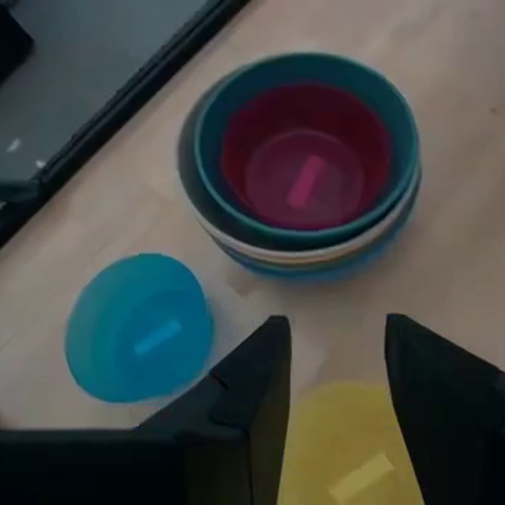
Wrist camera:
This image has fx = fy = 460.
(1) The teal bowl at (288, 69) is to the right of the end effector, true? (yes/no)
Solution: No
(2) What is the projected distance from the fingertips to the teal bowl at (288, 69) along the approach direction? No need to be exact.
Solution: Ignoring sideways offset, the teal bowl at (288, 69) is ahead of the fingertips along the gripper's pointing direction by 27 cm.
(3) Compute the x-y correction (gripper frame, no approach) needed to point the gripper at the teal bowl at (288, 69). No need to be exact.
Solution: To line the gripper up with the teal bowl at (288, 69) in its own frame, it should move 2 cm left and 7 cm up.
